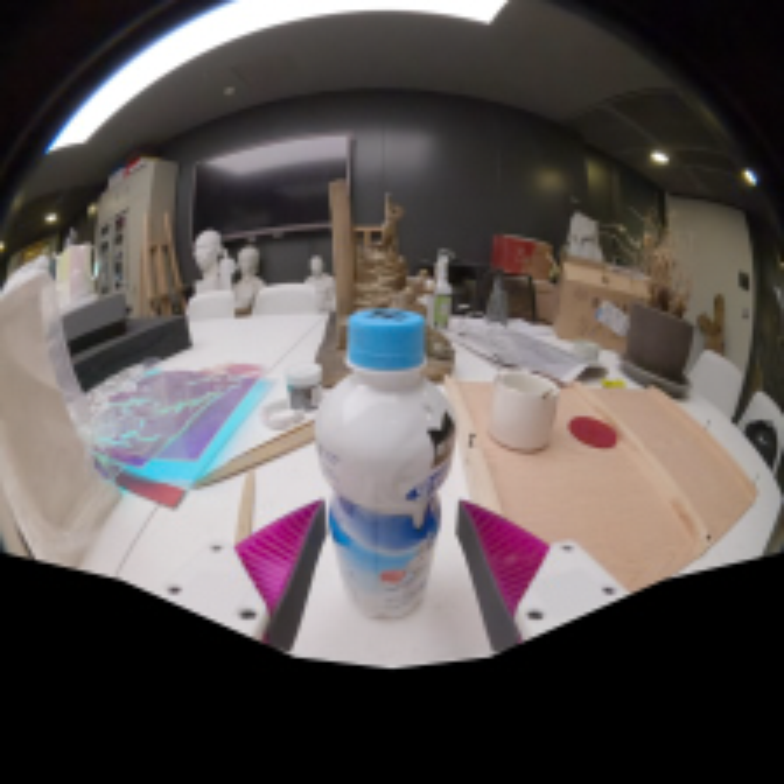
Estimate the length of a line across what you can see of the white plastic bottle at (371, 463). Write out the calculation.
Physical span: about 4.8 cm
Edge pixels: (320, 463), (449, 463)
Span in pixels = 449 - 320 = 129 px
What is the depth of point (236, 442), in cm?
37.5
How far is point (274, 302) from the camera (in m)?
1.989
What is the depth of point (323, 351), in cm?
64.1
